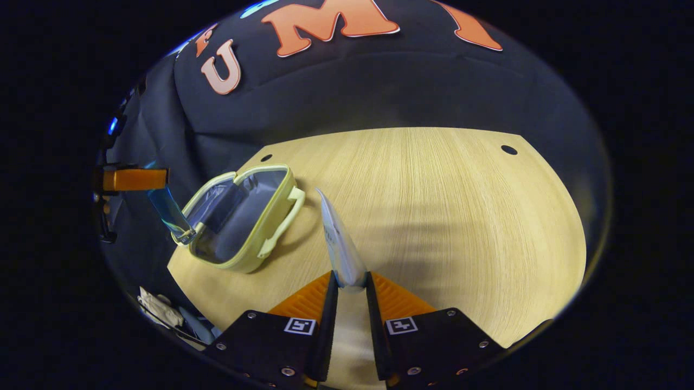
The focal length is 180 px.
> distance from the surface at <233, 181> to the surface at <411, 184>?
Around 45.6 cm.
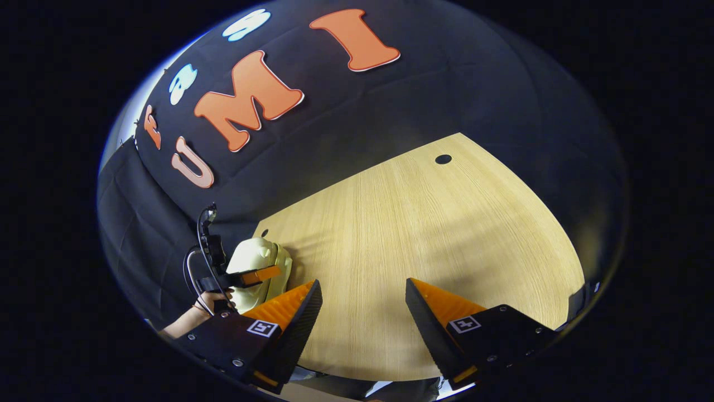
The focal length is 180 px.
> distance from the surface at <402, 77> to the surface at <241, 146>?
Around 60.5 cm.
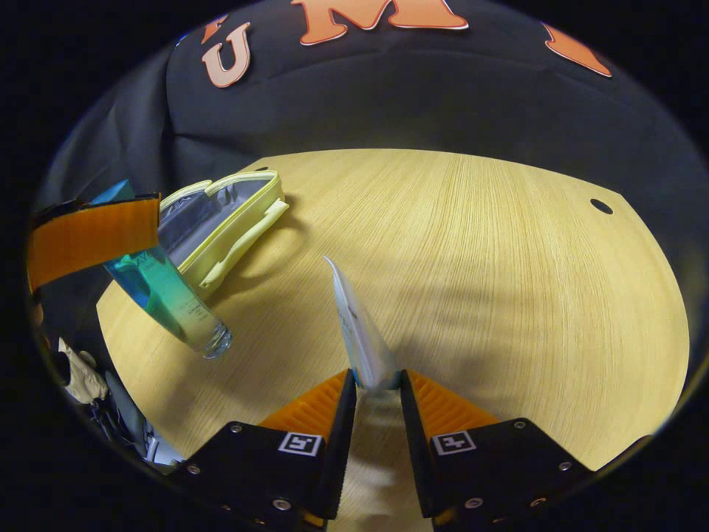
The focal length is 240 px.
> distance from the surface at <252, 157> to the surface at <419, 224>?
Around 69.3 cm.
